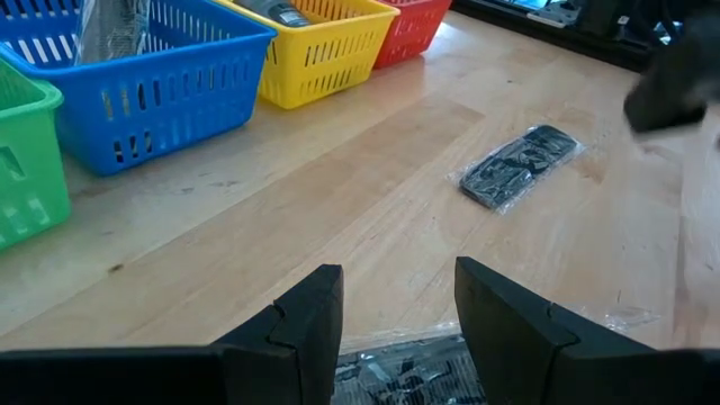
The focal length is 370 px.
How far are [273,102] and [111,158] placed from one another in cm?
10.6

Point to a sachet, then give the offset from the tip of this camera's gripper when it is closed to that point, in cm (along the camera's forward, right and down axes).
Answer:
[520,165], offset (12.1, 9.0, -4.5)

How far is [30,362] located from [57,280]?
0.400ft

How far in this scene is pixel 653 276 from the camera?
177mm

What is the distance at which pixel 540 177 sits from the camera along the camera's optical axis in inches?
8.89

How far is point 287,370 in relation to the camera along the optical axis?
0.054 meters

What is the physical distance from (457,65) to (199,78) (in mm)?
262

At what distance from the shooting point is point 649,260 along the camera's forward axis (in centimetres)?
18.5

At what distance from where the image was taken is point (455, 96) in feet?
0.988

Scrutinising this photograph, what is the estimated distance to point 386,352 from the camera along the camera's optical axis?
127 mm

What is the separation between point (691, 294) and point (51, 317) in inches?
10.42

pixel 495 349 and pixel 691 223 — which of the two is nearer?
pixel 495 349

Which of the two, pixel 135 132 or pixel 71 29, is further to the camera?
pixel 71 29

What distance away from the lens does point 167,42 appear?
0.813 ft

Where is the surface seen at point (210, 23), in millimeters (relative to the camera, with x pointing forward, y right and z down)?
(217, -91, -110)

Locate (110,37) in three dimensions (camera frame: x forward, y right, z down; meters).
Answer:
(0.211, -0.148, -0.099)

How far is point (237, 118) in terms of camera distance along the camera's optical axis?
0.701ft

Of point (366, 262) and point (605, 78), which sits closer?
point (366, 262)
